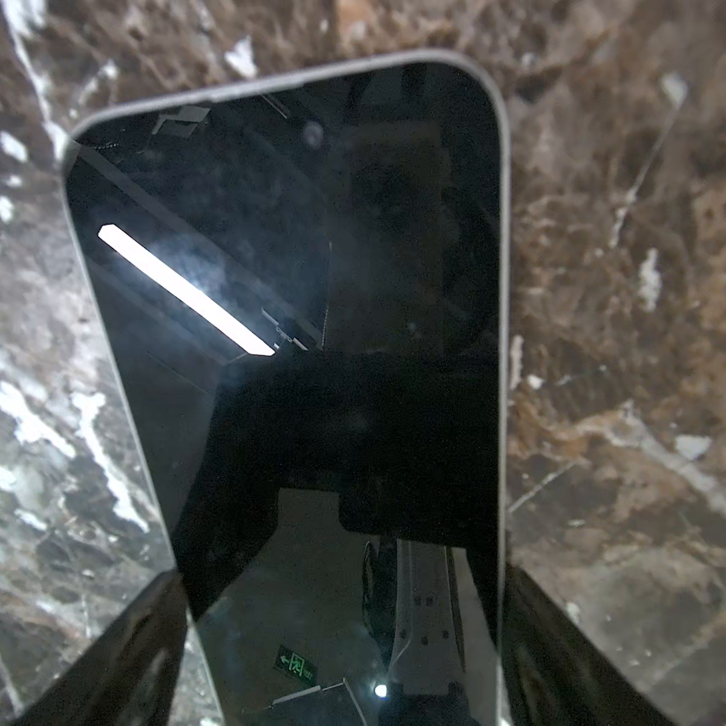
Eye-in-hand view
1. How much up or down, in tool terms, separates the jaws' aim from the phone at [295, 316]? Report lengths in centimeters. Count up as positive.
5.9
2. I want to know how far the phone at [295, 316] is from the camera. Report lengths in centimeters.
7.8
